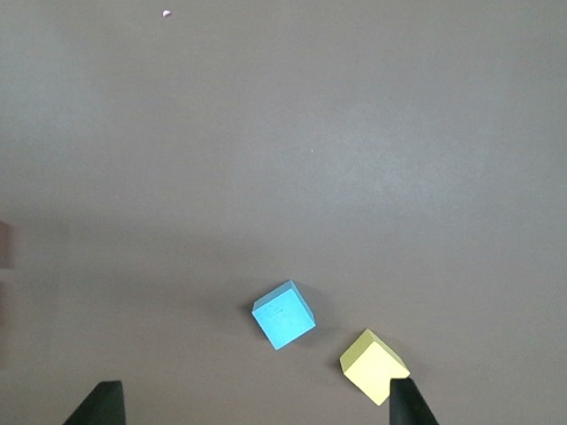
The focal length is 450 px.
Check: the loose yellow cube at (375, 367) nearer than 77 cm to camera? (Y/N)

Y

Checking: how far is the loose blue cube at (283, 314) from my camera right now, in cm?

About 57.3 cm.

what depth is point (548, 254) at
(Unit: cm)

The camera is 61.6 cm from point (548, 254).

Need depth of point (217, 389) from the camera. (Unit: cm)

Maybe 63.7 cm.

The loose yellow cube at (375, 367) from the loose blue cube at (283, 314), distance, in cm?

Estimated: 13.5 cm.

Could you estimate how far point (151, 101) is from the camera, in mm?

Depth: 621 mm.

